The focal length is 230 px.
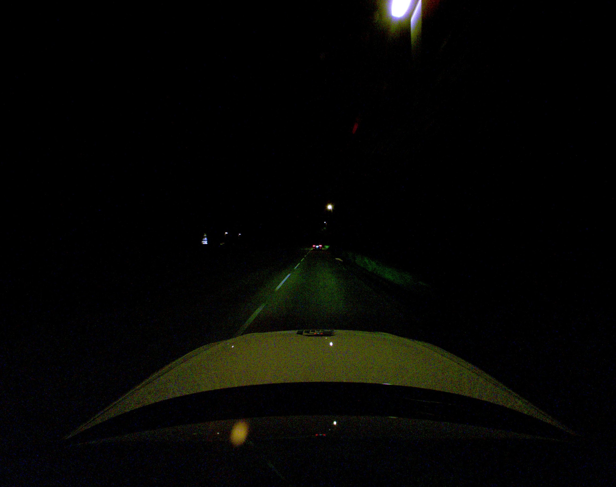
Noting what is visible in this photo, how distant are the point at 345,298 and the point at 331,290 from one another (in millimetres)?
1043

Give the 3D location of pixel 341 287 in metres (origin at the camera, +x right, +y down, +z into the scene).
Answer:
(1.01, 1.54, 8.02)

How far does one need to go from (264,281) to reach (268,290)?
1764 mm

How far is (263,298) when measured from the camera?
658 cm

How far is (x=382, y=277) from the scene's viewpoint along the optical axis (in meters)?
8.65

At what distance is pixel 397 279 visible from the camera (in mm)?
7134

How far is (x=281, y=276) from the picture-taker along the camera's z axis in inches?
428

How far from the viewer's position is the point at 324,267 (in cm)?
1473

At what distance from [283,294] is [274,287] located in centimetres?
124

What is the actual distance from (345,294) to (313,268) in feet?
24.0

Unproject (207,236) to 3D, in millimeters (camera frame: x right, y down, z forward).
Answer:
(-6398, -366, 14126)

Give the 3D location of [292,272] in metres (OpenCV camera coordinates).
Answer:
(-1.07, 1.62, 12.31)

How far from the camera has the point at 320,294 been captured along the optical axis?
6.97 meters

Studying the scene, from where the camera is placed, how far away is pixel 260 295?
6.99 m

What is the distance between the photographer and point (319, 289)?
306 inches

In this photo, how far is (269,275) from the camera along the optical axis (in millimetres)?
11369
